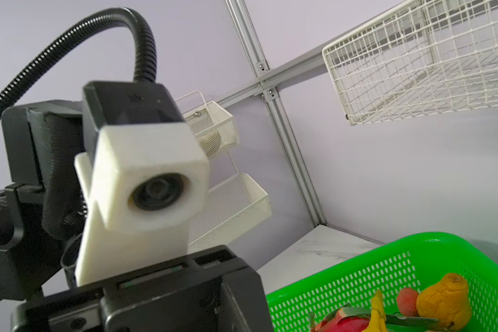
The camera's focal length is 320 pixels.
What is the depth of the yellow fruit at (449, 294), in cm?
39.0
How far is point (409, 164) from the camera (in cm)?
54.8
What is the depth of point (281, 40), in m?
0.692
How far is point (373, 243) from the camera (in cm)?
71.7
